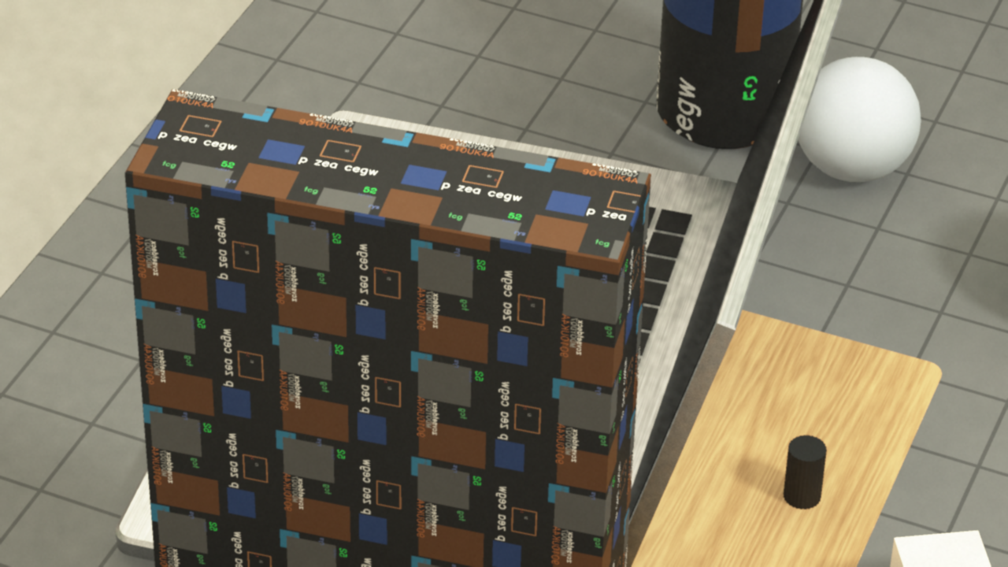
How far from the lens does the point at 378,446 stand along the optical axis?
4.053 ft

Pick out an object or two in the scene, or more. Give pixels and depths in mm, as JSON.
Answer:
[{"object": "ball", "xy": [860, 120], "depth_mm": 1597}]

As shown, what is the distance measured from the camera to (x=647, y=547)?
1436 millimetres

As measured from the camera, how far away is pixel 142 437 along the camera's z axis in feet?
4.874

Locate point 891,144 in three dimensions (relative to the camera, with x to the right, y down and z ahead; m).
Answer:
(0.198, -0.071, 1.604)

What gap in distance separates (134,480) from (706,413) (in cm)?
27.5

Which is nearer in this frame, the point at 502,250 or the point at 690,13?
the point at 502,250

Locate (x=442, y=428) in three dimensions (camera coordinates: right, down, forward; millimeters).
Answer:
(-24, 56, 1220)

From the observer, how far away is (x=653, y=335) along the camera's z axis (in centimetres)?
152.9

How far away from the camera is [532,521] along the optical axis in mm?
1240

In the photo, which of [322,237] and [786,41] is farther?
[786,41]

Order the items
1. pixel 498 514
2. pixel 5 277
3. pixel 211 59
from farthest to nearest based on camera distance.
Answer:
pixel 5 277, pixel 211 59, pixel 498 514

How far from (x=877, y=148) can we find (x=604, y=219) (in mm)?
470

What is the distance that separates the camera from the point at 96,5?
3.166 metres

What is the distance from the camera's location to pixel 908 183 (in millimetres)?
1642

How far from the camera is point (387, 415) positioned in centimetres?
122.3

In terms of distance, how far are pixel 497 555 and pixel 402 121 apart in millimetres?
445

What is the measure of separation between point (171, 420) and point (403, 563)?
11.1 centimetres
